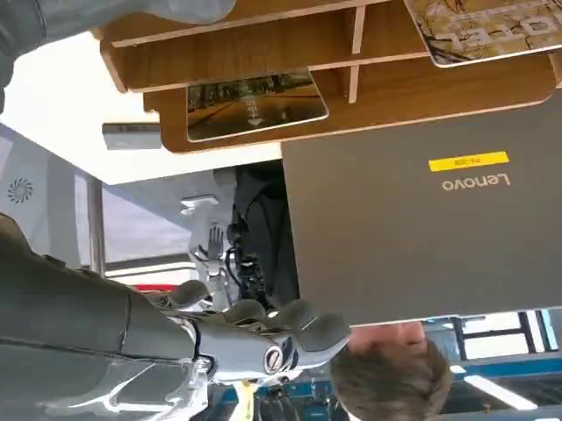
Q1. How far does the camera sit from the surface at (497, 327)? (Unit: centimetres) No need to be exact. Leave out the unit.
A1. 534

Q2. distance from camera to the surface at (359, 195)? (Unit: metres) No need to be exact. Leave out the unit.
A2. 0.37

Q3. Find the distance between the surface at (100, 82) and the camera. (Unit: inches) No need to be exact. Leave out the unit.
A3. 14

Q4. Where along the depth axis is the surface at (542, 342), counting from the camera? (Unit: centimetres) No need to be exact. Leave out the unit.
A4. 525

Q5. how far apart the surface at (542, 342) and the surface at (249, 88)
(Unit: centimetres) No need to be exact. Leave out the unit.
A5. 641

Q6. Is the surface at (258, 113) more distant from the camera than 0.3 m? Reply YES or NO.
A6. NO.

